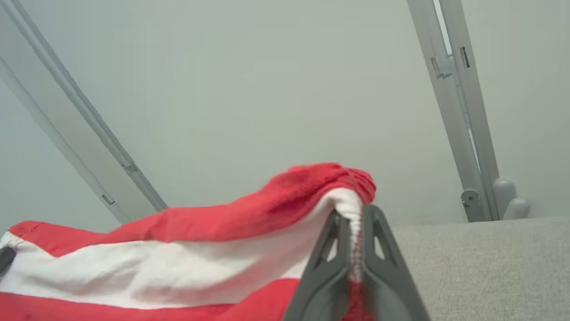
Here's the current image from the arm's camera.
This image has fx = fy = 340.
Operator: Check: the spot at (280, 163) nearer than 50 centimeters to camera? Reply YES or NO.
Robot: NO
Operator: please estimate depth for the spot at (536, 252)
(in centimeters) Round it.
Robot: 28
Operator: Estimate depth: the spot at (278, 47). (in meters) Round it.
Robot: 0.66
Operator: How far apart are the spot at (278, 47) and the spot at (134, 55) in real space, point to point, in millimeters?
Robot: 399
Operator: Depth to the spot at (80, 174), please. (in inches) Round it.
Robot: 42
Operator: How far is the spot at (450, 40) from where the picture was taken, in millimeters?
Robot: 497
